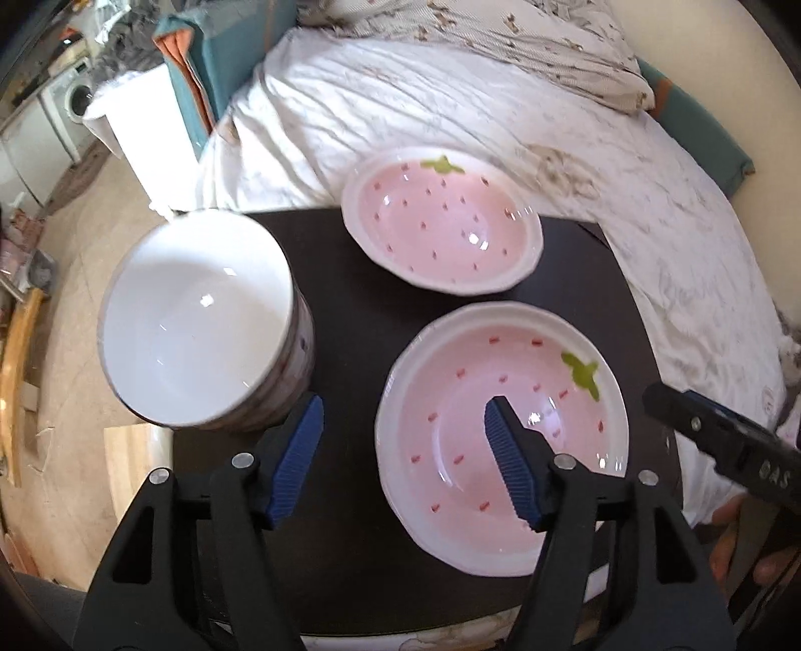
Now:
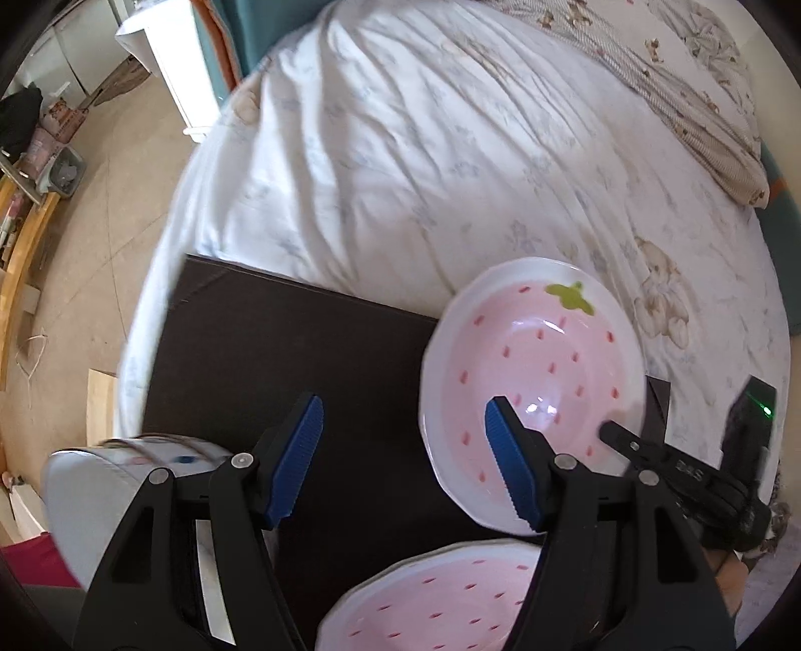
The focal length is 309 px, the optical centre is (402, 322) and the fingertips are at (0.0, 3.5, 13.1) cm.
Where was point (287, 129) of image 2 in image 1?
[261, 140]
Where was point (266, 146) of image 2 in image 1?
[250, 152]
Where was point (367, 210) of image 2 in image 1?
[328, 166]
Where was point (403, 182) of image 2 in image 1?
[348, 150]
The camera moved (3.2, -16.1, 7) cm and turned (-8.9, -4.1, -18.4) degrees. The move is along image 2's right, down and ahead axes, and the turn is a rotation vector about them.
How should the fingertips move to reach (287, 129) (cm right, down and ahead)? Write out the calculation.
Same point in image 1: (261, 140)
Lens distortion: too large to triangulate
Estimated depth ≈ 22.4 cm
Right of the camera ≈ -10.3 cm
Down from the camera ≈ -17.3 cm
Offset = (right, down, depth) − fingertips = (-10.3, -17.3, 22.4) − (0.0, 3.5, 13.1) = (-10.3, -20.8, 9.3) cm
If I closed now, would that point be between the fingertips? no
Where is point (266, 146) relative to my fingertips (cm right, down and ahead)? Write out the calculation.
Same point in image 1: (250, 152)
Lens distortion: too large to triangulate
Estimated depth ≈ 22.1 cm
Right of the camera ≈ -12.0 cm
Down from the camera ≈ -15.5 cm
Offset = (right, down, depth) − fingertips = (-12.0, -15.5, 22.1) − (0.0, 3.5, 13.1) = (-12.0, -19.0, 9.0) cm
If I closed now, would that point be between the fingertips? no
